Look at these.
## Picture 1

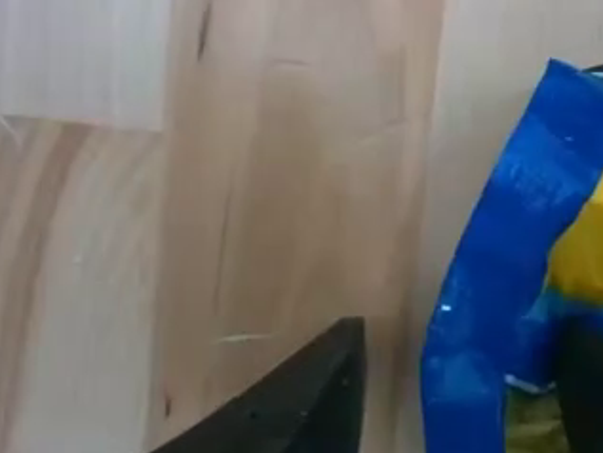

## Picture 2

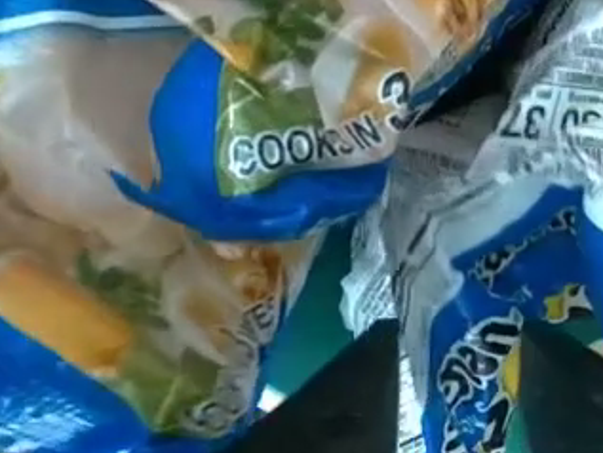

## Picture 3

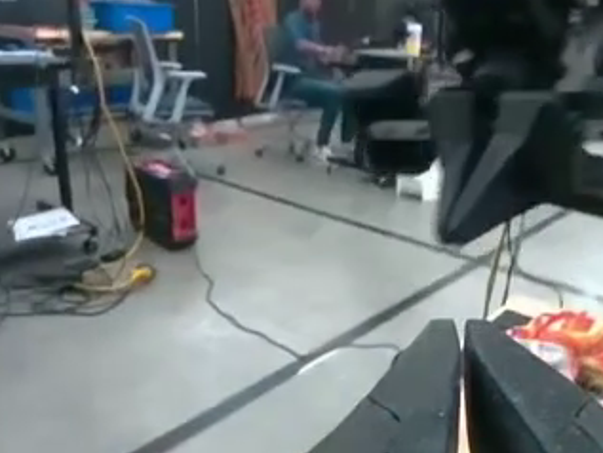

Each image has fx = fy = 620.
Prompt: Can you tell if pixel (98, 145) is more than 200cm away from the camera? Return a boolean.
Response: true

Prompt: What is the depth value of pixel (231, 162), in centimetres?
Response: I'd say 557.0cm.

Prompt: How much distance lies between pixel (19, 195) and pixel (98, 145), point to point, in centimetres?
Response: Somewhere around 97.1cm.

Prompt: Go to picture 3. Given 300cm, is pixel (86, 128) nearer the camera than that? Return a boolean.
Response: false

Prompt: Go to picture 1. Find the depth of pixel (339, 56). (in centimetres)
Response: Roughly 9.0cm from the viewpoint.

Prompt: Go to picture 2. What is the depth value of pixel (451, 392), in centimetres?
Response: It's 11.3cm away.

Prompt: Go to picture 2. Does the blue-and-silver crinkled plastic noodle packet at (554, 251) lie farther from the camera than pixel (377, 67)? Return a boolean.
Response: true

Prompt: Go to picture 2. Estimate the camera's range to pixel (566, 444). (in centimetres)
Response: Estimated at 7.6cm.

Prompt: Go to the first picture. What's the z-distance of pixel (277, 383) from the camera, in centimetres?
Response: That's 8.0cm.

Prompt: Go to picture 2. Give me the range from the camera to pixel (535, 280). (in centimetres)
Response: The camera is 10.7cm from pixel (535, 280).

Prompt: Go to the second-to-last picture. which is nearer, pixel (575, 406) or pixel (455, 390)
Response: The nearer one is pixel (575, 406).

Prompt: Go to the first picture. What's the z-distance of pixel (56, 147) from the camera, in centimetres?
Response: It's roughly 8.7cm from the lens.

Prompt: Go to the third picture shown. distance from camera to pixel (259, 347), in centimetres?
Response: It's roughly 258.4cm from the lens.

